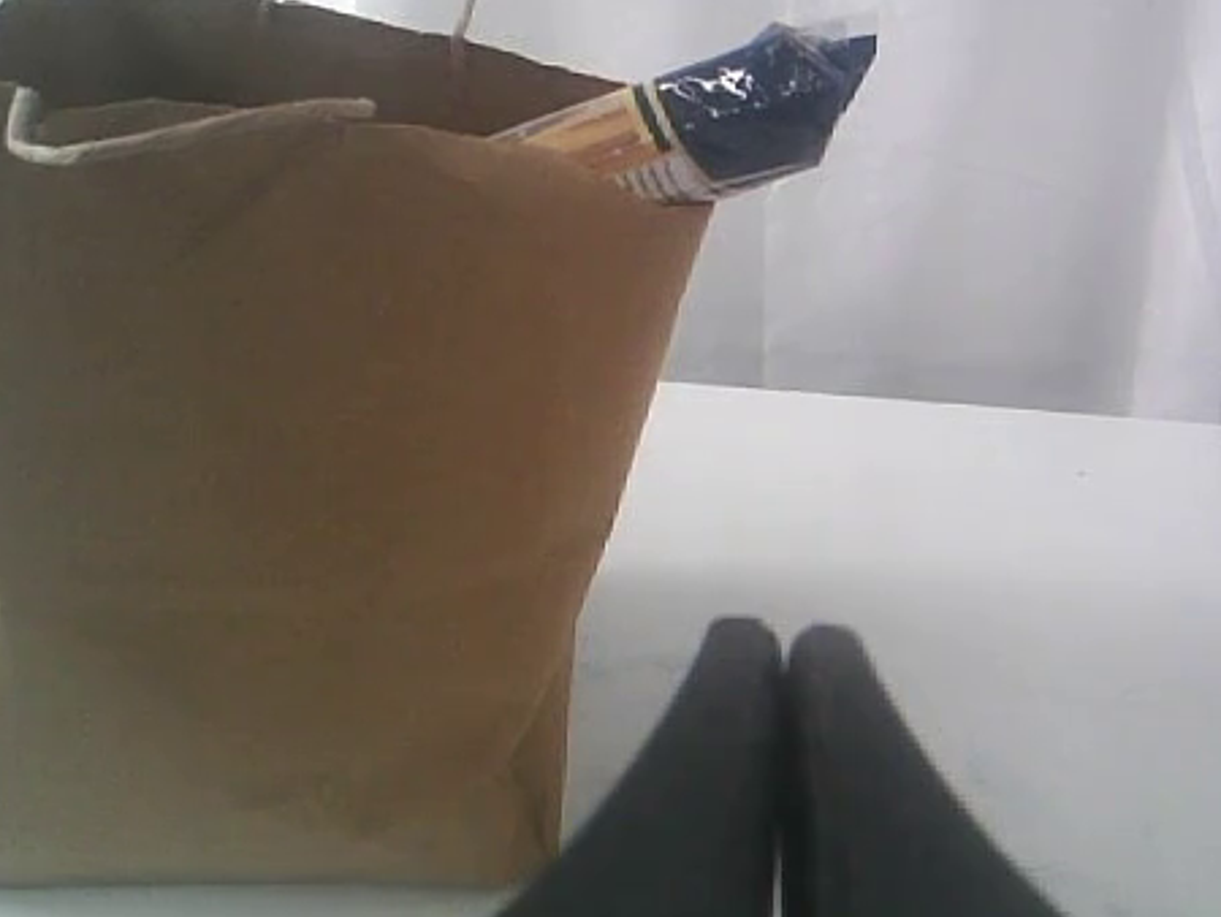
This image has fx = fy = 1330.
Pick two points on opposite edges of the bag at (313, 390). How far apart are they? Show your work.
Physical span ≈ 29.4 cm
Edges: (313, 9), (313, 877)
Apparent span = 877 − 9 = 868 px
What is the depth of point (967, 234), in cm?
81.6
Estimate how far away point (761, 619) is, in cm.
57.5
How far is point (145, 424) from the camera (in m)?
0.344
